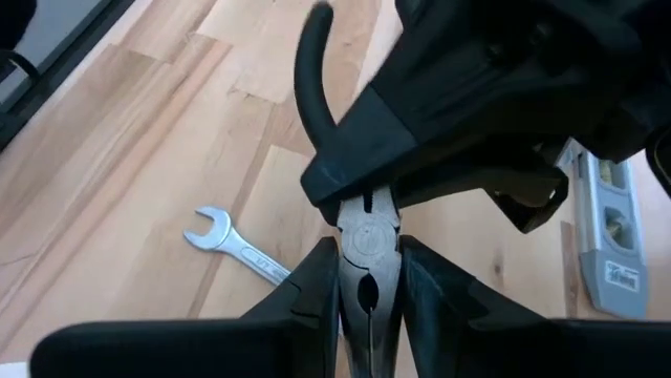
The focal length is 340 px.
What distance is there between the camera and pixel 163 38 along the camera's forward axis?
253mm

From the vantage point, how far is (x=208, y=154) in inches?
8.68

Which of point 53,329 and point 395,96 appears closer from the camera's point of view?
point 395,96

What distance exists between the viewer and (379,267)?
9.4cm

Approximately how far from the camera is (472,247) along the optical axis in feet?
0.76

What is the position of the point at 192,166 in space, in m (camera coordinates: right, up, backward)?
(-0.092, 0.015, -0.215)

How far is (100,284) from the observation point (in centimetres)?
17.7

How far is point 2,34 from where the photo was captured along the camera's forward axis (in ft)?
0.74

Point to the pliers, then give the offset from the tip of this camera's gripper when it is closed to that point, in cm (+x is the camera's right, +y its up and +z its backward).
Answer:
[367, 247], offset (-0.2, 0.3, 1.4)

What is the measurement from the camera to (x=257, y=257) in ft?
0.64

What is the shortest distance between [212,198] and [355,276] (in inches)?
5.62

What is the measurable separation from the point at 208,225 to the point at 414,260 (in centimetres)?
15.1

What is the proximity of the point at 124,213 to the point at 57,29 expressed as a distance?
15.4 cm

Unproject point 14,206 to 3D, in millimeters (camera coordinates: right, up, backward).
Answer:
(-177, -9, -184)

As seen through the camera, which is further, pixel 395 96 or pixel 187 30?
pixel 187 30

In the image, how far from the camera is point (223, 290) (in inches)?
7.41

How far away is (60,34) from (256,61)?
0.443 ft

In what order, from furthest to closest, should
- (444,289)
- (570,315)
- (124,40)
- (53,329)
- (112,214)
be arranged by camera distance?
(124,40) → (570,315) → (112,214) → (53,329) → (444,289)
